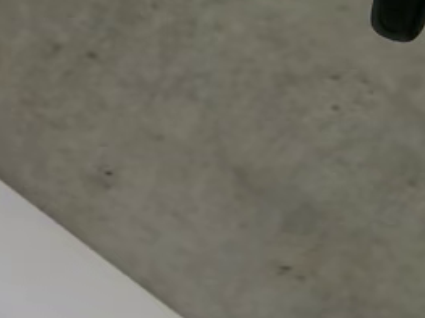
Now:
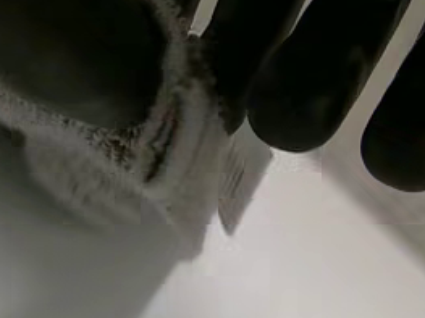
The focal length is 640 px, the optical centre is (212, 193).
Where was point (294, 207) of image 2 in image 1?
out of view
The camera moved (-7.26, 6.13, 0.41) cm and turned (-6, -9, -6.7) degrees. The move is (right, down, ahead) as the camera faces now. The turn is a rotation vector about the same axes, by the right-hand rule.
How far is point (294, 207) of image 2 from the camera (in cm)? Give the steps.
In image 1: out of view, so can't triangulate
Depth by eye ~ 56.2 cm
